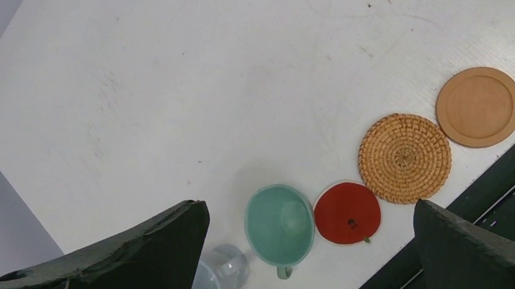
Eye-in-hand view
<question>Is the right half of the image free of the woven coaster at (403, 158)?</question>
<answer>No</answer>
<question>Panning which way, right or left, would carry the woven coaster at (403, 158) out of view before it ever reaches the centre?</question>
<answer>Left</answer>
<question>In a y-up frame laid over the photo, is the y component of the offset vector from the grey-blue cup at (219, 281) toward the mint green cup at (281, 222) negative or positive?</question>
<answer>Positive</answer>
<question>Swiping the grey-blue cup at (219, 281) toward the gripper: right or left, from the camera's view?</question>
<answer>Right</answer>
